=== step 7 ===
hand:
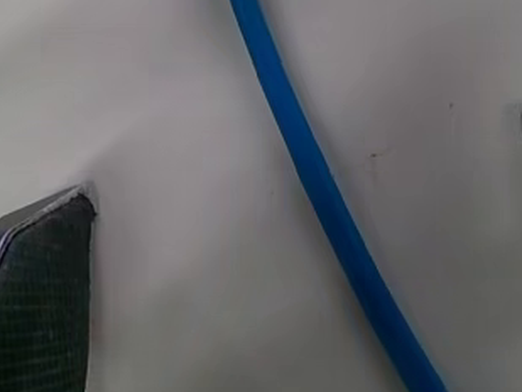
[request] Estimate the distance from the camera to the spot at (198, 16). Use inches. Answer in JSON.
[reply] {"estimate_in": 4.4}
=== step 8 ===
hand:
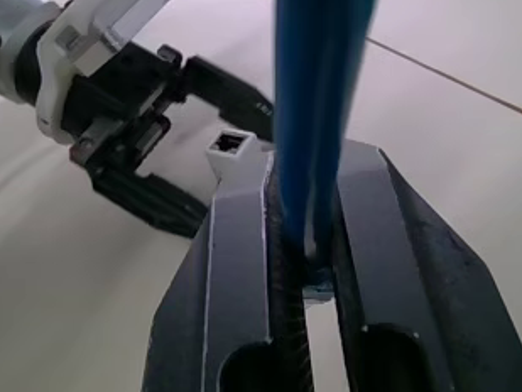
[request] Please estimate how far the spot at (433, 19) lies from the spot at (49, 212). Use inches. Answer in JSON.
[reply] {"estimate_in": 9.6}
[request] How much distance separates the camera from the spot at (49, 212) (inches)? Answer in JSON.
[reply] {"estimate_in": 13.6}
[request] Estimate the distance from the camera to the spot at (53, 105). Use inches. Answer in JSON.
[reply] {"estimate_in": 11.8}
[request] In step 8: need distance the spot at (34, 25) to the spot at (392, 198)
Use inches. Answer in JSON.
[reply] {"estimate_in": 10.8}
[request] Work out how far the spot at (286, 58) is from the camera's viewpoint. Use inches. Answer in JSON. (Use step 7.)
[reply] {"estimate_in": 4.3}
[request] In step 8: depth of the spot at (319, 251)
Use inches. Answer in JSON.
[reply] {"estimate_in": 3.0}
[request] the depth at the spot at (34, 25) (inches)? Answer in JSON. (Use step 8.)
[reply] {"estimate_in": 12.2}
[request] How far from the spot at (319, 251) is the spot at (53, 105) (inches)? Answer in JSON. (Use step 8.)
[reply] {"estimate_in": 9.9}
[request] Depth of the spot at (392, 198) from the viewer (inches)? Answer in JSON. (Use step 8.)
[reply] {"estimate_in": 3.0}
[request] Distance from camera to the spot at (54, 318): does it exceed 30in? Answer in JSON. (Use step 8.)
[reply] {"estimate": false}
